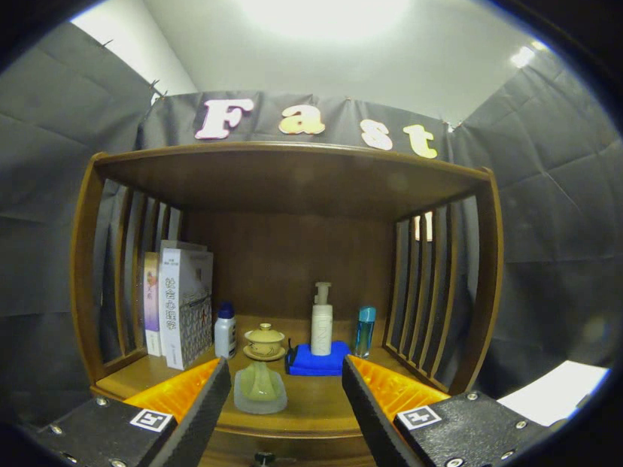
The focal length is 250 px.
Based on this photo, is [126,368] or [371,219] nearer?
[126,368]

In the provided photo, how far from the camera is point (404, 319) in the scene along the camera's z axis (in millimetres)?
460

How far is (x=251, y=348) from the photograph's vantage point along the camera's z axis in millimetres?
422

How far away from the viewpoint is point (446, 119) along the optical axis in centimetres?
144.2

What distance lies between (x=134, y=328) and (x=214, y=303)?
22.2 centimetres

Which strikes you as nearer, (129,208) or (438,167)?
(438,167)

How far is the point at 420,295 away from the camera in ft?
1.375

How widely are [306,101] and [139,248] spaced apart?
118.9 centimetres

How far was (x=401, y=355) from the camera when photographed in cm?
43.2

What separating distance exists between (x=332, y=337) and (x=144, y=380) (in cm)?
42.7

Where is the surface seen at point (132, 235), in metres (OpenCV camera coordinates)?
(-0.313, -0.003, 0.352)

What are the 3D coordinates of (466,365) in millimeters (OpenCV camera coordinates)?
(220, 194, 236)

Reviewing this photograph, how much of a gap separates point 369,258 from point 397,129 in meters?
0.994

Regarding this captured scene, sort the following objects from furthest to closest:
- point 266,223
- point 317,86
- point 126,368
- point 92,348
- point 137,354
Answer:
point 317,86 > point 266,223 > point 137,354 > point 126,368 > point 92,348

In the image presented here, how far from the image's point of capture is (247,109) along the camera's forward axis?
1.072 metres

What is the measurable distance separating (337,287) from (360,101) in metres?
1.214

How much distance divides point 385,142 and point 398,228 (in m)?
0.787

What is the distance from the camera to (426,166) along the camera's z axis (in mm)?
264

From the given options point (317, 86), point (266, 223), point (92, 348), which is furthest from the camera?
point (317, 86)

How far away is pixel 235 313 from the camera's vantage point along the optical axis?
0.534 metres

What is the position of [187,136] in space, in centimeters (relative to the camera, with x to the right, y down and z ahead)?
(-56.9, -55.2, 98.8)

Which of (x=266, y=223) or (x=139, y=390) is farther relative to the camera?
(x=266, y=223)

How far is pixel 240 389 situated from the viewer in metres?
0.262
